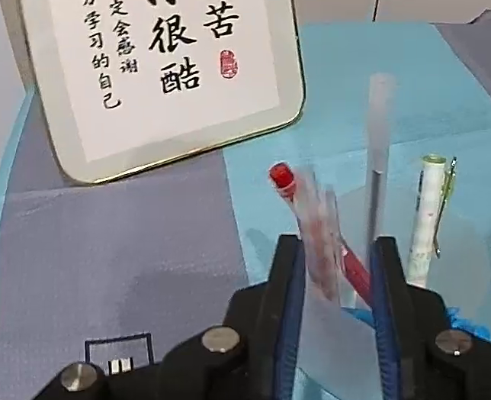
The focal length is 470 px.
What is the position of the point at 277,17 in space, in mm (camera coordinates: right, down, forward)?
(20, -131, 320)

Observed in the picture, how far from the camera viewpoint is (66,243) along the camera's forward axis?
0.291 metres

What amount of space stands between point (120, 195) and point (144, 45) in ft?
0.333

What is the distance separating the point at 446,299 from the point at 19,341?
0.255 meters

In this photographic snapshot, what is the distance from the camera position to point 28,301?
0.262 m

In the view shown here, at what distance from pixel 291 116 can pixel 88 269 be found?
18.8 cm

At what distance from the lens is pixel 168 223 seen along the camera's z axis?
0.302 m

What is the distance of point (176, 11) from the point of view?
294mm

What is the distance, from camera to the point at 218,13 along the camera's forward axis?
304 mm

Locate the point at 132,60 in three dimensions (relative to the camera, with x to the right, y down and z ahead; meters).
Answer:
(-0.078, -0.090, 0.297)

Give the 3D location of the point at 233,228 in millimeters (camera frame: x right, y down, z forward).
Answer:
(-8, 18, 300)

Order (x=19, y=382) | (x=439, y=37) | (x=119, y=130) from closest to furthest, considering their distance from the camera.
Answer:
1. (x=19, y=382)
2. (x=119, y=130)
3. (x=439, y=37)

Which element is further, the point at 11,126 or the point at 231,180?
the point at 11,126

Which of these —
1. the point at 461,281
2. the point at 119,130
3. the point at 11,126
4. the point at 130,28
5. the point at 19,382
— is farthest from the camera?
the point at 11,126

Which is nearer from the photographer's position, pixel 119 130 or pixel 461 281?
pixel 461 281

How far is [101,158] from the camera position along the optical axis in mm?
315

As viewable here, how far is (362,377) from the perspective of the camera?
0.755ft

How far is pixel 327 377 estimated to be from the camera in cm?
23.2

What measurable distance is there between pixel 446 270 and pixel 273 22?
0.210 m

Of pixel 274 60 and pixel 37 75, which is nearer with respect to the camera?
pixel 37 75

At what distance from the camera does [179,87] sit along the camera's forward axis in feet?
1.035

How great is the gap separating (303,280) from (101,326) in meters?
0.180
